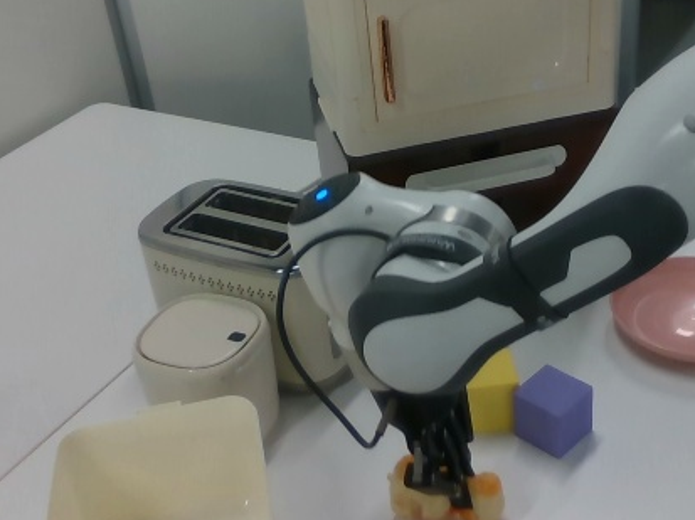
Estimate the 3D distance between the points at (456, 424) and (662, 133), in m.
0.407
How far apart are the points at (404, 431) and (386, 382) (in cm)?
18.4
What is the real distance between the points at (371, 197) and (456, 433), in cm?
27.6
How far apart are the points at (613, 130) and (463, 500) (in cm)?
44.0
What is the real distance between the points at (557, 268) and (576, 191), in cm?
5.1
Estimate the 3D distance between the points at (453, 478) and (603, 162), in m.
0.407
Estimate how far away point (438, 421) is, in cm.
89.3
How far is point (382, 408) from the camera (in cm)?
89.7
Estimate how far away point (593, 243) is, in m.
0.640
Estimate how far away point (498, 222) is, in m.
0.788
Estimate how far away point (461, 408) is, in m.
0.980
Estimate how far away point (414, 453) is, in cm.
91.0
